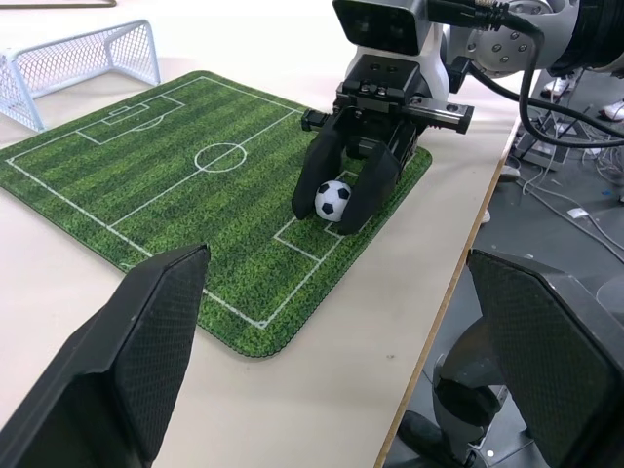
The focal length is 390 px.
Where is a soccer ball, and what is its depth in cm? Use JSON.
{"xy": [332, 194], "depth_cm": 20.4}
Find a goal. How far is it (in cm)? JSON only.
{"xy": [33, 72], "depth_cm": 27.6}
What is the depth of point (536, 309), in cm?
7.2
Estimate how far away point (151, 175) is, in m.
0.238
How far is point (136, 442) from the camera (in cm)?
6.4
